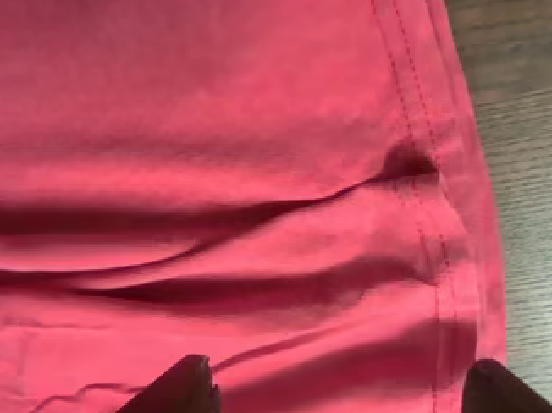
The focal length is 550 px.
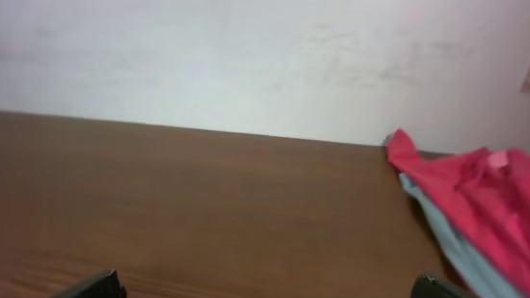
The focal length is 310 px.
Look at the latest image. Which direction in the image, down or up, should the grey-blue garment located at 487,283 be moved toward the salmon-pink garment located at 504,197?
up
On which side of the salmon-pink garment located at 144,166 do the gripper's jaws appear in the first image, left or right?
right
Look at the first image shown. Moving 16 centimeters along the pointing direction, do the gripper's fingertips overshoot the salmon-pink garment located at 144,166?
yes
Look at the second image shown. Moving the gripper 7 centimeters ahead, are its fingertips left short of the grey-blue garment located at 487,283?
yes
